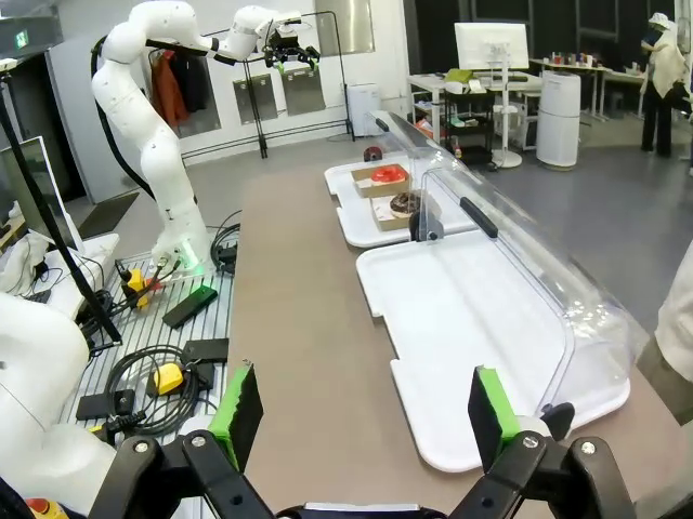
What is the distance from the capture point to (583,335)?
0.330 m

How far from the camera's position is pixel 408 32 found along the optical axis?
369.1 centimetres

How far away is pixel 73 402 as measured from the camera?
712 mm

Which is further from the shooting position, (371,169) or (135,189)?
(135,189)

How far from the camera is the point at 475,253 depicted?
738 millimetres

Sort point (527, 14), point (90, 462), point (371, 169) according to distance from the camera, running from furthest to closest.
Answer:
1. point (527, 14)
2. point (371, 169)
3. point (90, 462)

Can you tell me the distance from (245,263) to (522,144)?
3420 millimetres

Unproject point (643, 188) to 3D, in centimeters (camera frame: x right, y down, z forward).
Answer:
(255.8, -69.8, 266.2)

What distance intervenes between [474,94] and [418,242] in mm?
2764

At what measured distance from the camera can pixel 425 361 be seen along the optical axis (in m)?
0.547

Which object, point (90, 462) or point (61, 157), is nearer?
point (90, 462)

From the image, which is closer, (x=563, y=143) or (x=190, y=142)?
(x=563, y=143)

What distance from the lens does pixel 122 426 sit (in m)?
0.634

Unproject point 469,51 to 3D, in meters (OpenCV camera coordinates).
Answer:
(0.887, -1.593, 2.468)

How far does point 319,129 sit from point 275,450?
14.337 ft

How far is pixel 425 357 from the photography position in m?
0.554

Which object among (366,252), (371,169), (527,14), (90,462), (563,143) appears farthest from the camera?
(527,14)

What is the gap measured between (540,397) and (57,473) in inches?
23.51

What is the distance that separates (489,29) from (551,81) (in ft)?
2.739

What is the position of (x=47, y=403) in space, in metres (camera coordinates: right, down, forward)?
(-0.324, 0.145, 0.316)

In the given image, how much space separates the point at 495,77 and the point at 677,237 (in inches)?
82.71

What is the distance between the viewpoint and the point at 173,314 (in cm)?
92.6

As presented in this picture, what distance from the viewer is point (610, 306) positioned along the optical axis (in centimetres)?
35.8
